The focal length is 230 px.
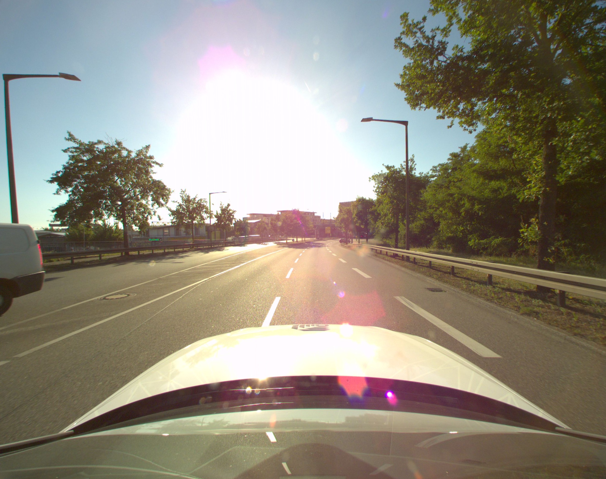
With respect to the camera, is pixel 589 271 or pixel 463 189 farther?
pixel 463 189

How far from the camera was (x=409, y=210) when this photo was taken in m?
16.1

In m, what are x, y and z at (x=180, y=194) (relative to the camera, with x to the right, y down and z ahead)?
(-16.05, -5.45, 28.80)

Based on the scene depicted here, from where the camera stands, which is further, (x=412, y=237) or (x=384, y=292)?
(x=412, y=237)

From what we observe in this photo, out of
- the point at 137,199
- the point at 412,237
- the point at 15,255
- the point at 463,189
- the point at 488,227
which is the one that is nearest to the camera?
the point at 15,255

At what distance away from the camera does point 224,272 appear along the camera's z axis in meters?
10.7

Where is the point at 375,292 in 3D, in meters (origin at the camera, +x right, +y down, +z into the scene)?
(1.91, 1.51, 6.34)

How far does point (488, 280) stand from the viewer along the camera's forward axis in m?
7.25

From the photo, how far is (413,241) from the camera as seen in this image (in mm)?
27062

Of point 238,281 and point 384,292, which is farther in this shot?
point 238,281

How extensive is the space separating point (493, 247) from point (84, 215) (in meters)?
25.4

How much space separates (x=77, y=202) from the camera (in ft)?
51.3

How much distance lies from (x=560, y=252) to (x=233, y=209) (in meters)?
42.7

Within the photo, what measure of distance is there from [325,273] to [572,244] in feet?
39.0

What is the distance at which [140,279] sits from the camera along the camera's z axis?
8.81 metres

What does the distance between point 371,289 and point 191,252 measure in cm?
2467

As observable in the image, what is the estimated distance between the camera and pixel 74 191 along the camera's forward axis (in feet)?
50.9

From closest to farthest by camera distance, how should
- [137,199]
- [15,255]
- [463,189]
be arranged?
[15,255]
[463,189]
[137,199]

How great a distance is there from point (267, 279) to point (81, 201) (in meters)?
16.7

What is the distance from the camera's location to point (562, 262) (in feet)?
36.3

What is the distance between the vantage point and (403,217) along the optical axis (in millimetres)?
16357

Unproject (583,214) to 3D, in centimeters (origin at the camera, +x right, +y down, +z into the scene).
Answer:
(1350, -113, 1109)

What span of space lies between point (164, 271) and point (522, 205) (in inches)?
737
